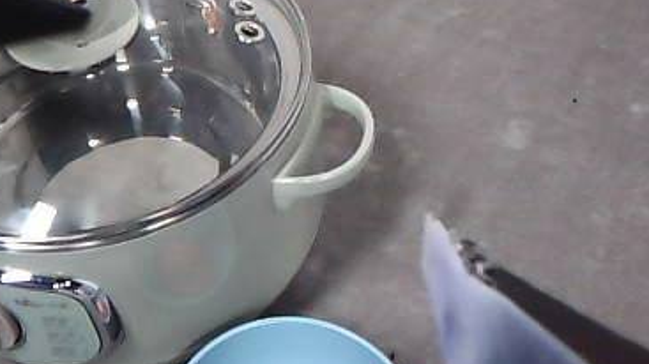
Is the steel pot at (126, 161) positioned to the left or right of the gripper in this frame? Left.
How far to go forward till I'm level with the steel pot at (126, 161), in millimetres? 376 mm.
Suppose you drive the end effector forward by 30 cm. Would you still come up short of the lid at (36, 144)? Yes.
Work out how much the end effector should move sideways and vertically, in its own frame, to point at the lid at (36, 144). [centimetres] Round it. 12 cm to the left and 14 cm down.
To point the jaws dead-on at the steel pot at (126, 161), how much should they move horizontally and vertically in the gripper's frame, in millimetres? 59 mm to the left and 162 mm down.
